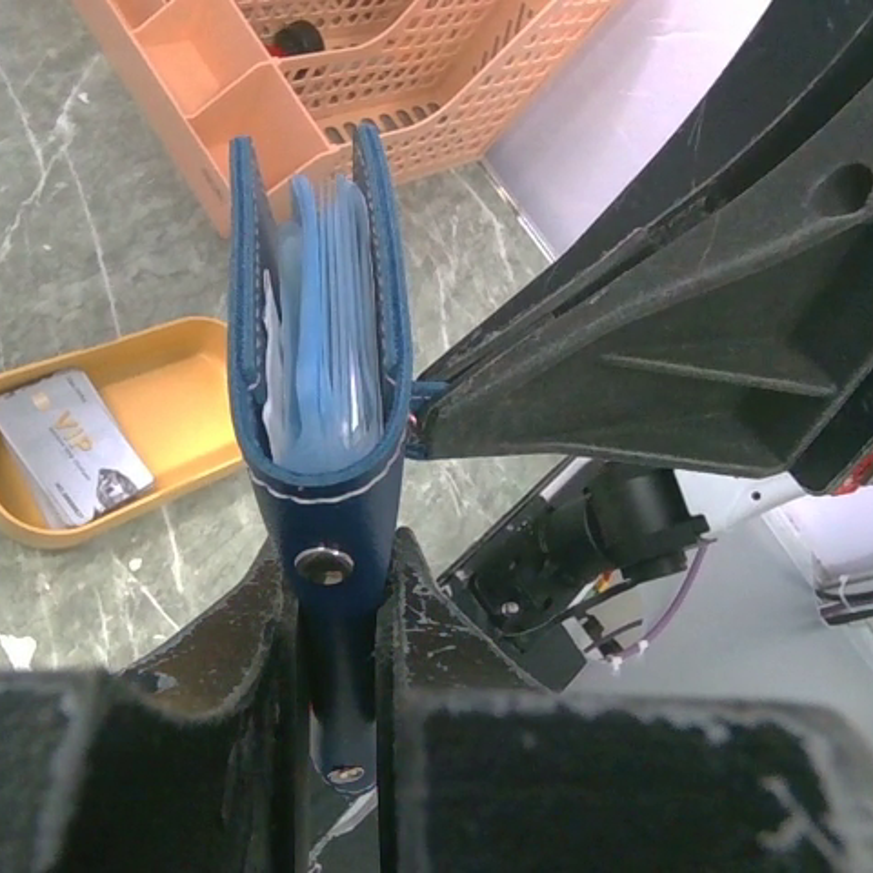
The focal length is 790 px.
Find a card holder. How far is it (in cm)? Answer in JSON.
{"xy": [328, 508], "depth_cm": 8.5}
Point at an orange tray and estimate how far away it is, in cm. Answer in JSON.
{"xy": [155, 371], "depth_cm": 53.1}
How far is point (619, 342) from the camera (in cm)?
14.2
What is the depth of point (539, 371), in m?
0.140
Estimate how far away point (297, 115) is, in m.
0.575
